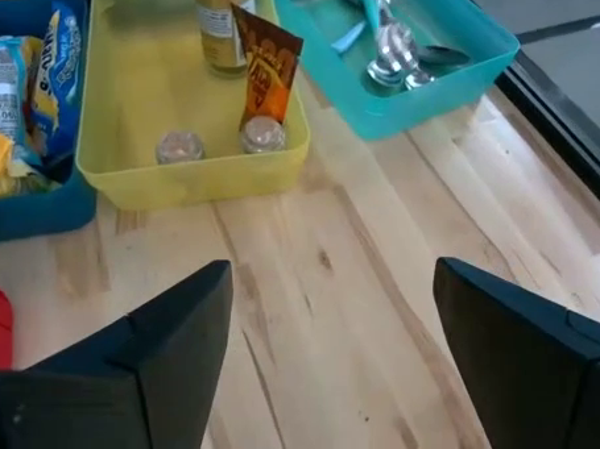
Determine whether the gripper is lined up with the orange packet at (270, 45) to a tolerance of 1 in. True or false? false
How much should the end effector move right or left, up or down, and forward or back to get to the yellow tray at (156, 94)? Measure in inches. Roughly 6.7 in left, 0.3 in up and 14.9 in forward.
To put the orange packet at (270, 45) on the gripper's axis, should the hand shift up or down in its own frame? In the gripper's frame, the vertical direction toward the orange packet at (270, 45) is up.
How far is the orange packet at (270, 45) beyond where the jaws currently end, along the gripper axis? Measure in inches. Approx. 11.0 in.
